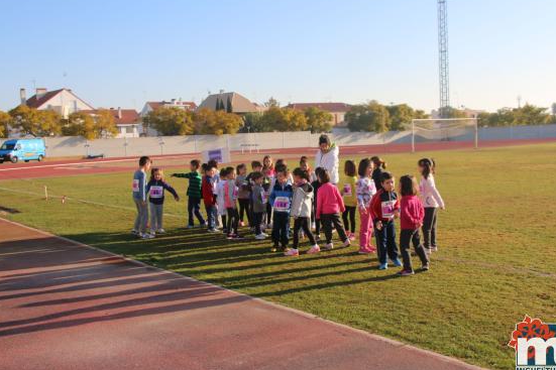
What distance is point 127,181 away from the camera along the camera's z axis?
2603cm

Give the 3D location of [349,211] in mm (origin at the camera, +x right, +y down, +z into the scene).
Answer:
(1432, 525, 10632)

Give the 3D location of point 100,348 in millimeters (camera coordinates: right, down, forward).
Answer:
(-1843, 1697, 5543)

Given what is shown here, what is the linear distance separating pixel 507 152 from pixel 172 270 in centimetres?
3900

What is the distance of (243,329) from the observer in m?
5.92

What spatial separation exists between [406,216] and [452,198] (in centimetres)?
911

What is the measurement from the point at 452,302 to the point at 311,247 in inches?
140

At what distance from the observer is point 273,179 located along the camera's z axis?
11.5 metres

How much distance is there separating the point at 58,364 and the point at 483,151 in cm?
4423

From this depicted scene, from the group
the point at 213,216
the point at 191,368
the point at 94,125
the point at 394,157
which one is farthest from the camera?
the point at 94,125

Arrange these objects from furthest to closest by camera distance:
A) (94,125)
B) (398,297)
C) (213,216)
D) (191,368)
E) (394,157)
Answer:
(94,125), (394,157), (213,216), (398,297), (191,368)

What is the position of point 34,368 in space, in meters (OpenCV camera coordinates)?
(-2.33, 1.76, 5.11)

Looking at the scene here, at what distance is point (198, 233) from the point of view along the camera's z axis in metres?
11.8

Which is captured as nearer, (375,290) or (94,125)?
(375,290)

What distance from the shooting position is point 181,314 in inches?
256

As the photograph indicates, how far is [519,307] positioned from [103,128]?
6415 centimetres

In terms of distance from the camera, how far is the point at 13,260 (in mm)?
9692

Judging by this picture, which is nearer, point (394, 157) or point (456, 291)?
point (456, 291)

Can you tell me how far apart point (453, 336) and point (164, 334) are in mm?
3070

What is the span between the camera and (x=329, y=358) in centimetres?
505

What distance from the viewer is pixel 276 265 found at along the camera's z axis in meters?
8.67

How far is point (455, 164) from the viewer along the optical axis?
100 feet

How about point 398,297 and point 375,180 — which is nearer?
point 398,297
